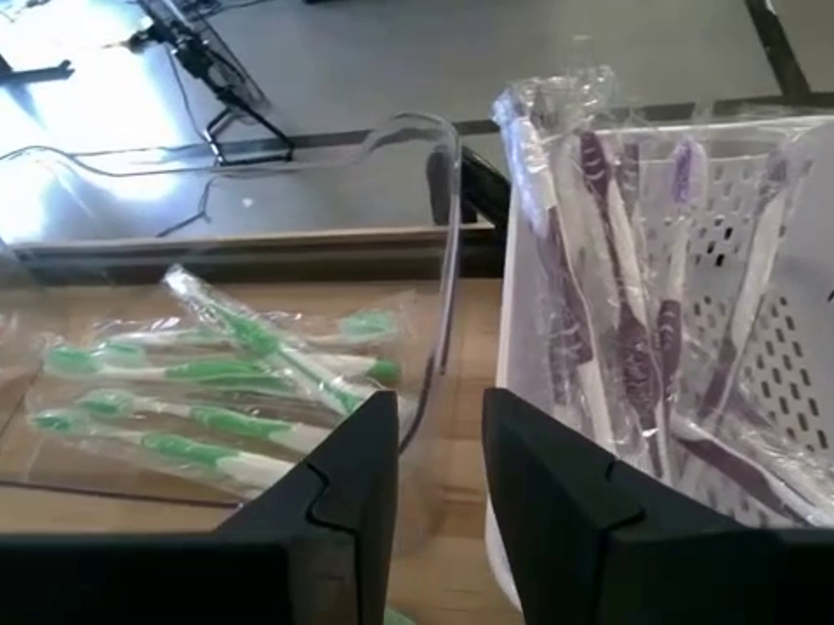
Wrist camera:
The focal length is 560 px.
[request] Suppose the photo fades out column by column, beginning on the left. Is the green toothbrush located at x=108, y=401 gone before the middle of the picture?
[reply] yes
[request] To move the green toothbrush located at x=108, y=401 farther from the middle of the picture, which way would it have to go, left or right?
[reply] left
